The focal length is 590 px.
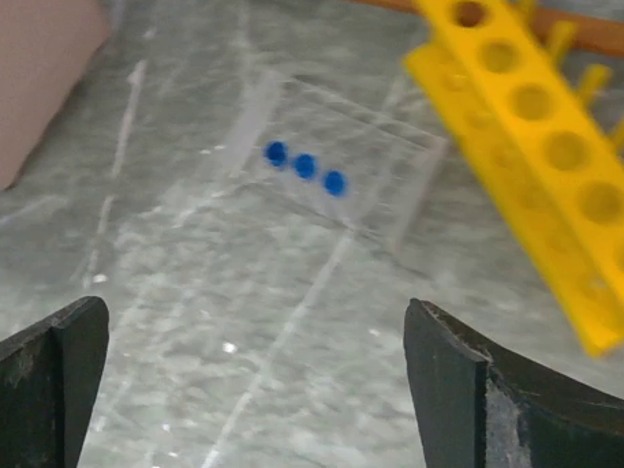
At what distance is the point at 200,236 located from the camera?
0.423 m

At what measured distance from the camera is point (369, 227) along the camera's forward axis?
0.406m

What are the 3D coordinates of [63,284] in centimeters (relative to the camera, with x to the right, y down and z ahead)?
(-18.5, 3.8, 42.9)

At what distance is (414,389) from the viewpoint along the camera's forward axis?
14.2 cm

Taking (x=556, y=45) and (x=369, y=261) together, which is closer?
(x=556, y=45)

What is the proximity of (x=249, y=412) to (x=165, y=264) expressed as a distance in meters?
0.120

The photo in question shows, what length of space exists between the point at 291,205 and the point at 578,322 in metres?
0.197

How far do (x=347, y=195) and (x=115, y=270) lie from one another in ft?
0.581

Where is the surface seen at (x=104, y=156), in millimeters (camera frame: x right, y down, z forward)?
(-161, -60, 450)

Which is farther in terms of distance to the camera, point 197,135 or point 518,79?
point 197,135

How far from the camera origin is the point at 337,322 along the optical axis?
0.394 meters

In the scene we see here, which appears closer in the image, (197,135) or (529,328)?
(529,328)

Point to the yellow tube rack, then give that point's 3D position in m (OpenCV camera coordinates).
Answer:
(552, 127), at (0.123, -0.054, 0.311)

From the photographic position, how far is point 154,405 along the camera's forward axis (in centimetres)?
39.8

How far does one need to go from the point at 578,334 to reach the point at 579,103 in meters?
0.139

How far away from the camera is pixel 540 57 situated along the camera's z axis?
32.2 cm

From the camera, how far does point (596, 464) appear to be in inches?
2.66

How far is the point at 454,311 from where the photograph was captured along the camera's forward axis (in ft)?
1.264
